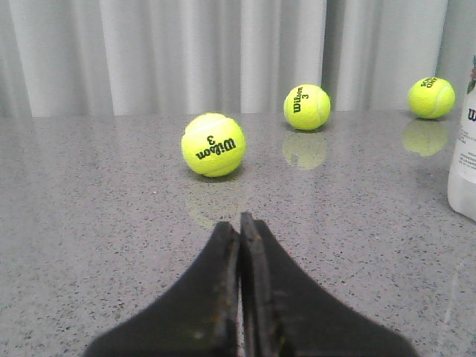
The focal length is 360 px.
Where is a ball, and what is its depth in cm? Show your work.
Position in the image: (213, 145)
Opposite edges: (183, 135), (243, 155)
Span in the image = sqrt((243 - 183)**2 + (155 - 135)**2) = 63 px
Real span ~ 6.7 cm
Distance from the camera = focal length * real span / span in the image = 360 * 6.7 / 63 = 38.3 cm
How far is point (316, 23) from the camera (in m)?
0.62
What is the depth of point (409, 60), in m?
0.66
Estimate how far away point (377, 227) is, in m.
0.30
